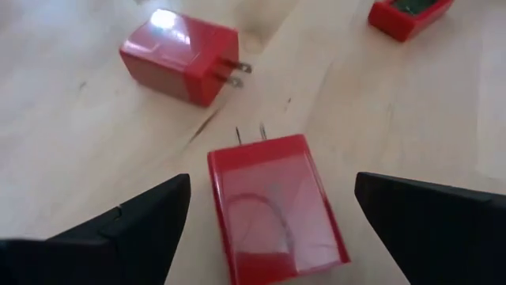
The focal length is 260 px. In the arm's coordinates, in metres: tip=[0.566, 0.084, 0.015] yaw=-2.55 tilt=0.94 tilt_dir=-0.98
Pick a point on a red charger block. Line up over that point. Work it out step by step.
Red charger block: pixel (283, 244)
Spot straight below the gripper: (277, 185)
Offset right in the picture ~ 0.001 m
Offset up in the picture ~ -0.024 m
Picture right, in the arm's axes = (cos(yaw), sin(yaw)) = (cos(-2.55), sin(-2.55)) = (-0.830, -0.558)
Picture up, in the arm's axes = (-sin(yaw), cos(yaw)) = (0.558, -0.830)
Move = offset right * picture right + offset up * picture up = 0.001 * (-0.830, -0.558) + (-0.024) * (0.558, -0.830) = (-0.014, 0.019) m
Goal = tip + move = (0.566, 0.084) + (-0.014, 0.019) = (0.552, 0.103) m
Length of the move = sqrt((-0.014)**2 + 0.019**2) = 0.024 m
Lined up before moving (within 0.02 m)? 0.024 >= 0.02, so no
